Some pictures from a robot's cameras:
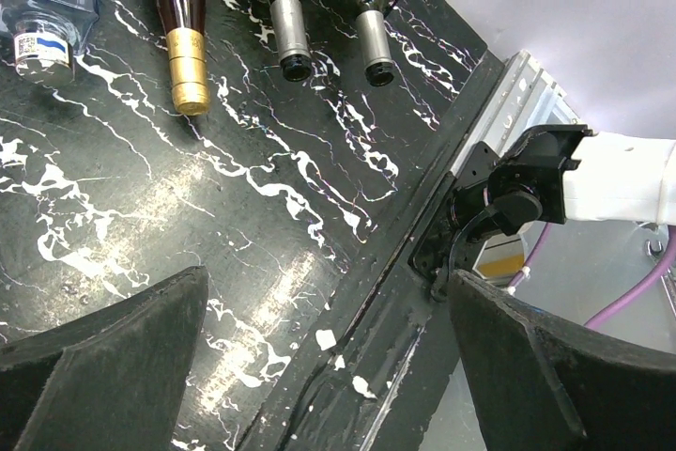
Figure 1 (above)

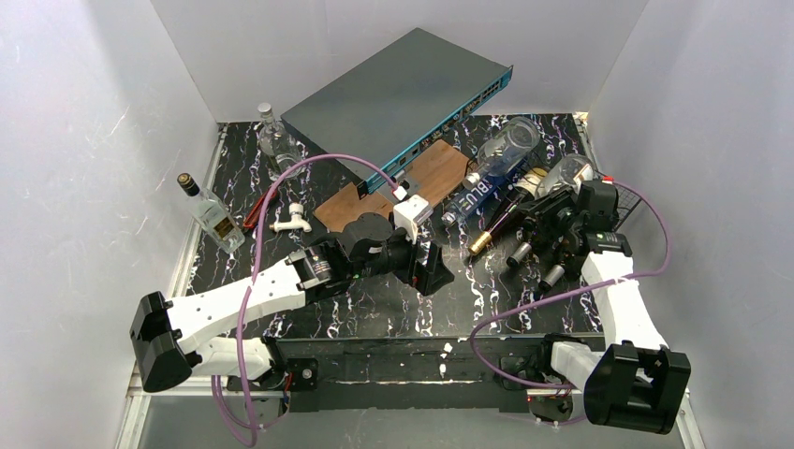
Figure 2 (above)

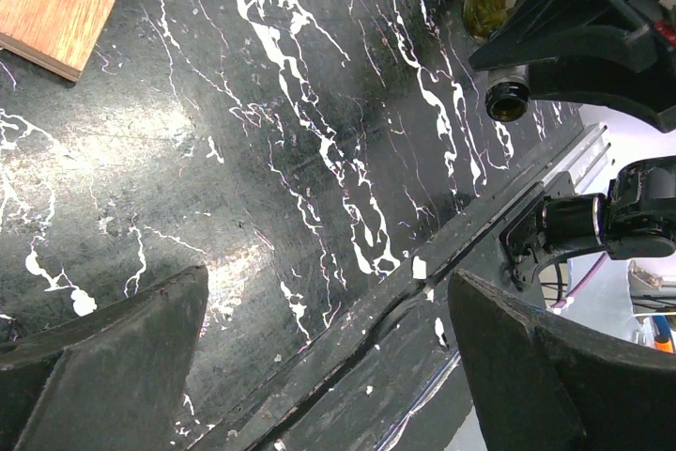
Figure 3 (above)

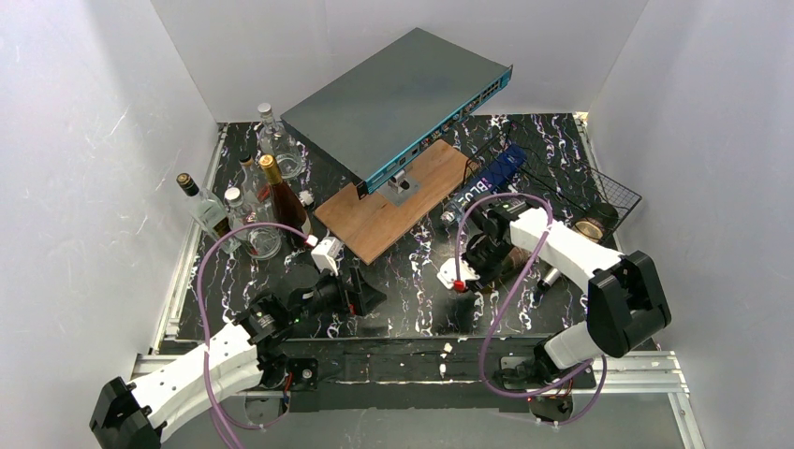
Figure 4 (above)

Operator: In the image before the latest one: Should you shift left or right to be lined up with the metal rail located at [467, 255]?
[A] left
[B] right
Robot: [B] right
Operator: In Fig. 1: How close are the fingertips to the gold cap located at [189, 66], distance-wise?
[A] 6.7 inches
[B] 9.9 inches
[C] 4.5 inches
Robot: [B] 9.9 inches
